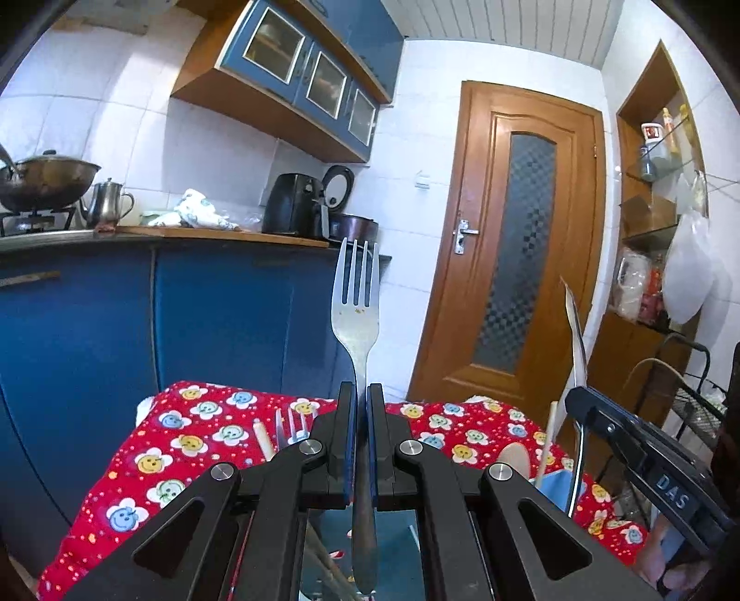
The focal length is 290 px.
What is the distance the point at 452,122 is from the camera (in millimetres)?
1267

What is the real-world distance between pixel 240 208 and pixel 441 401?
1.427 meters

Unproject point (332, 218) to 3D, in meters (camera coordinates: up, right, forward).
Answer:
(0.492, -0.156, 1.364)

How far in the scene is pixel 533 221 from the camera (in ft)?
3.926

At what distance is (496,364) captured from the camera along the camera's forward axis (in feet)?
4.551

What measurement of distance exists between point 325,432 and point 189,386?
0.354m

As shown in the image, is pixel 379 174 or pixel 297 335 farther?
pixel 379 174

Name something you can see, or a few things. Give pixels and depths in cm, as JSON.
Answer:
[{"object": "wooden door", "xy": [523, 259], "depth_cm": 125.4}, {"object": "blue kitchen counter", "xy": [139, 301], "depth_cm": 42.6}, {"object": "metal fork", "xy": [356, 305], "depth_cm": 14.0}, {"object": "spoon", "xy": [514, 458], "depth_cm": 13.4}, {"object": "red smiley-flower cloth", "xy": [185, 444], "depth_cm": 23.8}, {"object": "light blue utensil box", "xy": [403, 546], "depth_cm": 12.4}]

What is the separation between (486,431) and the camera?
375mm

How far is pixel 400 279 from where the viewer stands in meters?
1.542

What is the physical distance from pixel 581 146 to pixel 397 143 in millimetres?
1067

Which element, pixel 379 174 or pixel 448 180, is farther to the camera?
pixel 379 174

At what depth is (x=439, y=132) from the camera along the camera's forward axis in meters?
1.310

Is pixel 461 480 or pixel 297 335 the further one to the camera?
pixel 297 335

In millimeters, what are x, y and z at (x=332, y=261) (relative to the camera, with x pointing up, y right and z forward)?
(210, -117, 1065)

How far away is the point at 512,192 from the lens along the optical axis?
1.213 meters

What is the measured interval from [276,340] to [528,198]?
133.8cm

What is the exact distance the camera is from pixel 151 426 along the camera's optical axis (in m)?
0.241
